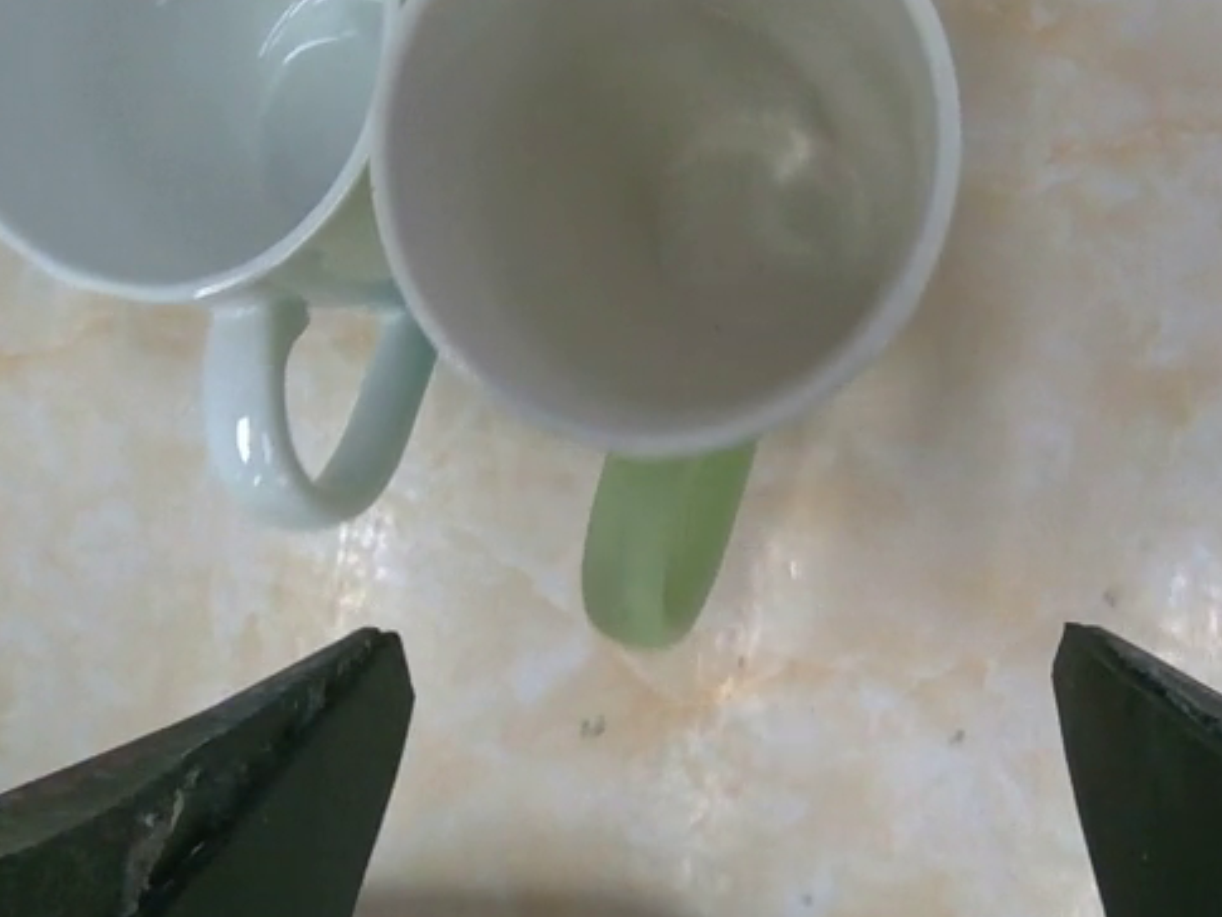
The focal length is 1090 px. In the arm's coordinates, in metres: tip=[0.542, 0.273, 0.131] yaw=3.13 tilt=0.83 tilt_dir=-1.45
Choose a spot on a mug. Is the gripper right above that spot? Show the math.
Mug: at (666, 147)
Going straight down, the gripper lands at: (804, 559)
Error right in the image ≈ -0.029 m
Error up in the image ≈ 0.091 m
Image right, in the arm's axes = (cos(yaw), sin(yaw)) = (cos(3.13), sin(3.13)) = (-1.000, 0.012)
Image up, in the arm's axes = (-sin(yaw), cos(yaw)) = (-0.012, -1.000)
Move = error right × image right + error up × image up = -0.029 × (-1.000, 0.012) + 0.091 × (-0.012, -1.000) = (0.028, -0.091) m
Target = tip + move = (0.542, 0.273) + (0.028, -0.091) = (0.570, 0.182) m
Distance to move = √(0.028² + (-0.091)²) = 0.095 m
Lined up (within 0.02 m)? 0.095 ≥ 0.02, so no
